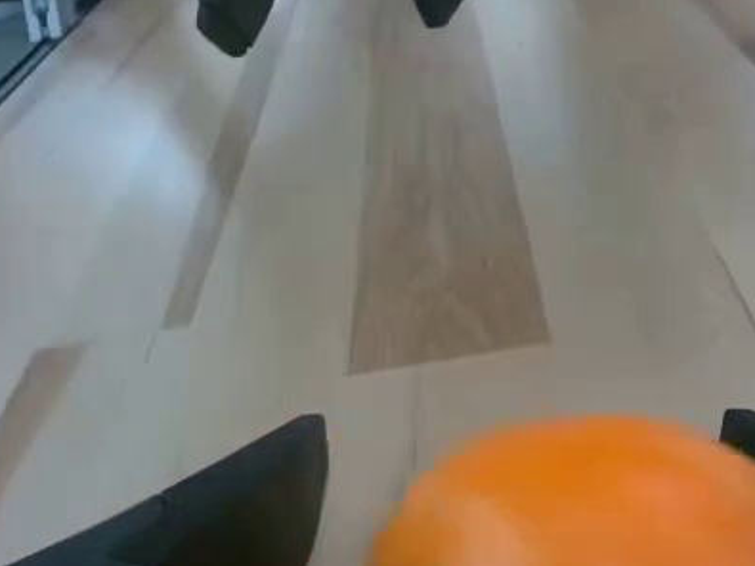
the orange toy fruit less than 4 inches from the end effector fingertips
Answer yes or no. yes
